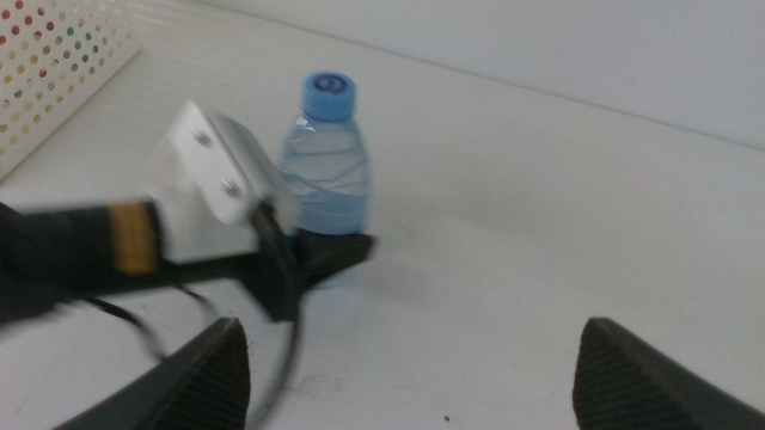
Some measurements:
- the bottle located at <325, 163> camera range: 330 mm
- the bottle located at <325, 163> width: 53 mm
- approx. length of the bottle located at <325, 163>: 103 mm
